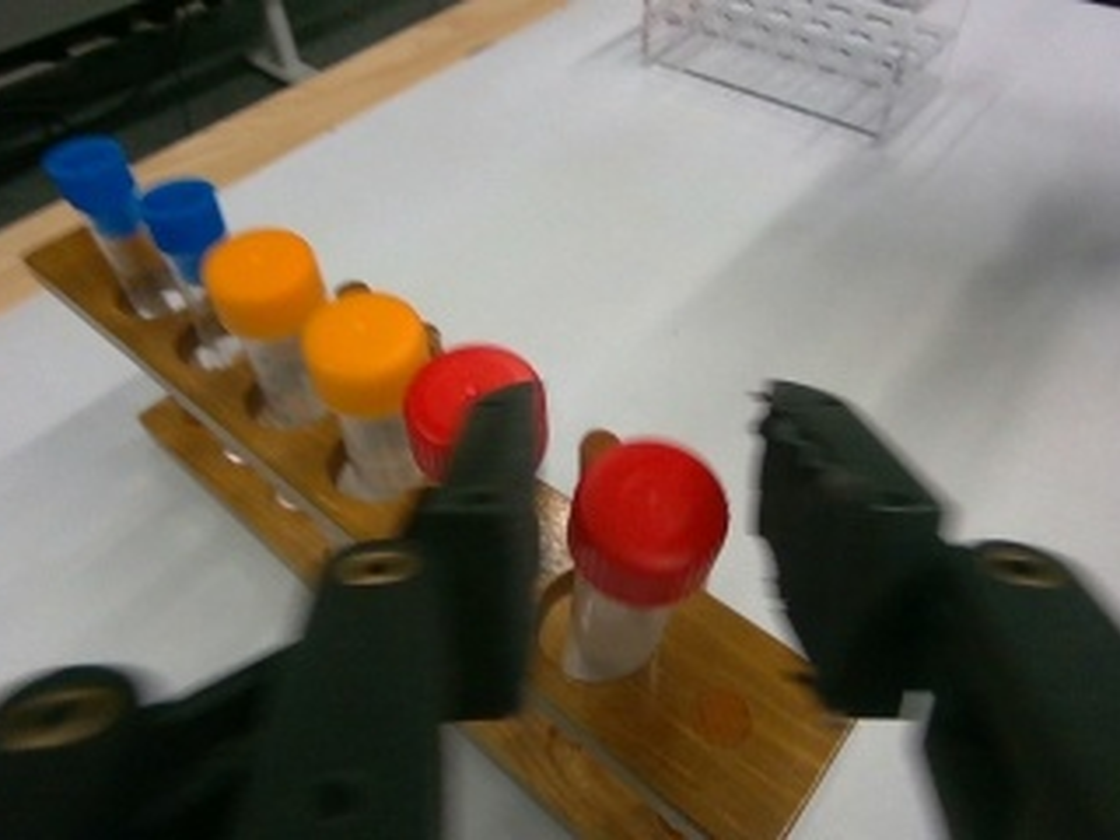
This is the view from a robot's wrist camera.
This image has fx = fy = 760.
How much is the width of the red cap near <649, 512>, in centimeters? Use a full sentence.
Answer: The real-world width of the red cap near <649, 512> is close to 1.7 centimetres.
